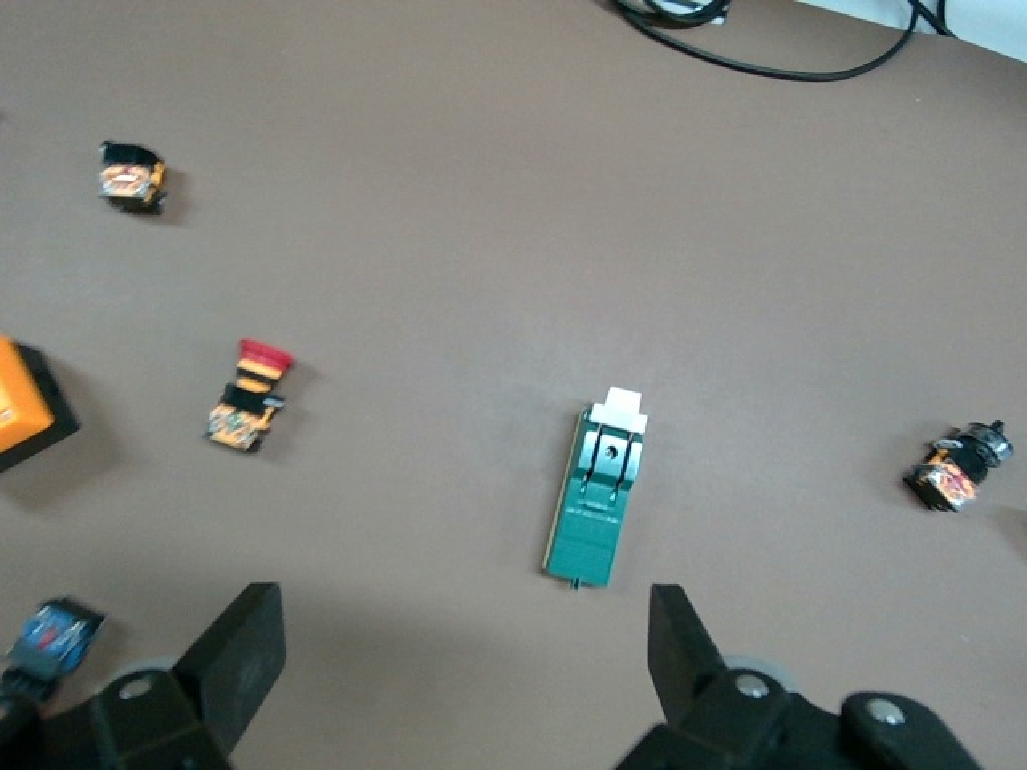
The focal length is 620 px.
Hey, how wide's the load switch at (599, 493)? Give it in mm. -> Approx. 47 mm
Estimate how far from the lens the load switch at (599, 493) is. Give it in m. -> Approx. 0.43 m
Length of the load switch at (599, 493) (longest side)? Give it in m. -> Approx. 0.14 m
